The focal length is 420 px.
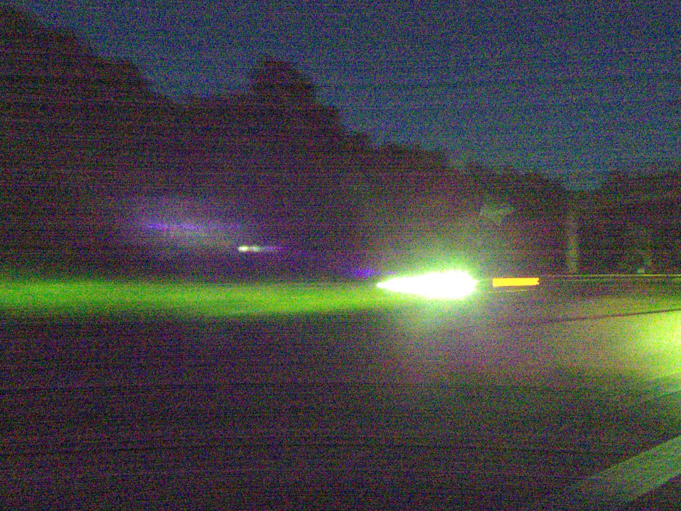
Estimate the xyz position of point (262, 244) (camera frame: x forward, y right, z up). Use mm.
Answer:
(25536, -4818, 631)

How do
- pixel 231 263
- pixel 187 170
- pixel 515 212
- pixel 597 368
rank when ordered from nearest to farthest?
pixel 597 368 < pixel 231 263 < pixel 187 170 < pixel 515 212

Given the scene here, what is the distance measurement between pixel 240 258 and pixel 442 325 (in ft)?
77.7

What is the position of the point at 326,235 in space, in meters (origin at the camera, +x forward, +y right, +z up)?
(29.61, -1.00, 1.39)

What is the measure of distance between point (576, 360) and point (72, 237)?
72.9 ft

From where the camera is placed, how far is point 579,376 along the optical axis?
4.81 meters

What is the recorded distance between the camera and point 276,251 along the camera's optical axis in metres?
26.3

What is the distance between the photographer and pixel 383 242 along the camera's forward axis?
1115 inches

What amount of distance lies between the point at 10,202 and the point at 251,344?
79.1 ft

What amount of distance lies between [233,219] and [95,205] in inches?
307

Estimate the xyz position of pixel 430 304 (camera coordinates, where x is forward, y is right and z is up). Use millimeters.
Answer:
(4726, 997, -525)

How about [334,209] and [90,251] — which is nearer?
[90,251]

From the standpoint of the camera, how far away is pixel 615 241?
53.4m

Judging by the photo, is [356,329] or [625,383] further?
[625,383]

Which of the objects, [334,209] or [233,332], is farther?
[334,209]

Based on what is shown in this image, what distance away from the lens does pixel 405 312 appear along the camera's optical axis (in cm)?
404

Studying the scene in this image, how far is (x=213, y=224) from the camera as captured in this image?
26.4 meters

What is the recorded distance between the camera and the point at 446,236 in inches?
1434

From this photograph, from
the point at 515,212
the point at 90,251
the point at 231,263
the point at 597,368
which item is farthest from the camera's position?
the point at 515,212

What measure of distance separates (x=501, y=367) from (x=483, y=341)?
31cm

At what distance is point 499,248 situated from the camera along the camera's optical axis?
3903 cm

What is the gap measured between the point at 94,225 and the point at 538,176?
6090 cm

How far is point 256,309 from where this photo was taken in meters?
3.55
